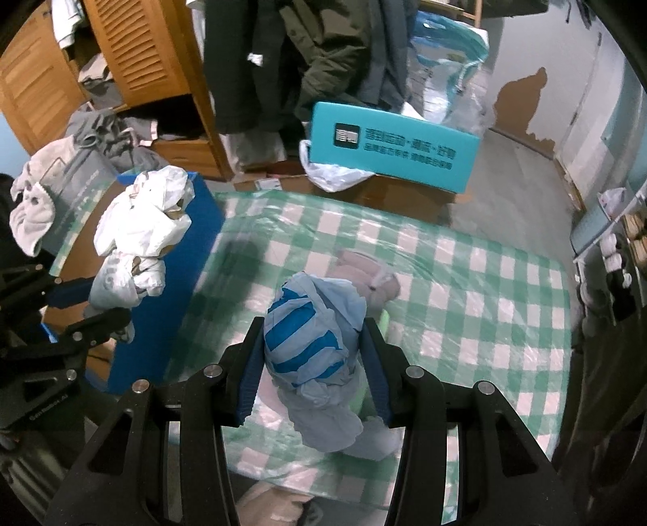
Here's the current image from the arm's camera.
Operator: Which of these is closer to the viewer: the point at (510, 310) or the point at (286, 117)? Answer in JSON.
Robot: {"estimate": "point at (510, 310)"}
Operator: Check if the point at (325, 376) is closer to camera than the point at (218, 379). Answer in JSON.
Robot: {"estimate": false}
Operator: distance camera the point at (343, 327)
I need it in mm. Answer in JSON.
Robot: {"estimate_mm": 109}
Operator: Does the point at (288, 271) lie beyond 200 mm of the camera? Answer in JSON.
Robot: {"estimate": true}
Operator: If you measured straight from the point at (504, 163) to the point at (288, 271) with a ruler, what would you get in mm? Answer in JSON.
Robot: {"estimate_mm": 1310}
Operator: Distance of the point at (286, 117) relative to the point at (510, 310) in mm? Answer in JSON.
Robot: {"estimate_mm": 606}
